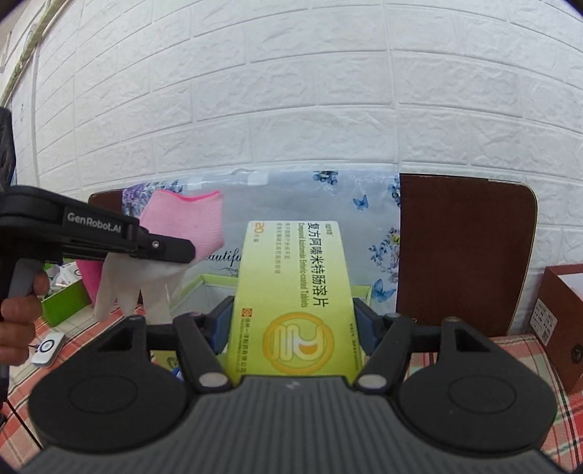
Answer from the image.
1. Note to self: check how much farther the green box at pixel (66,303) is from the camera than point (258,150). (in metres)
0.08
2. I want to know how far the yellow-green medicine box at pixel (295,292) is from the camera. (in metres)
0.13
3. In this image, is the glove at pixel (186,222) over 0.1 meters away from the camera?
yes
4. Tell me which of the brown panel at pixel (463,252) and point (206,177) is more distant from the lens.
point (206,177)
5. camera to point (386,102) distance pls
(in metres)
0.30
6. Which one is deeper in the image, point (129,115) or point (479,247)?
point (129,115)
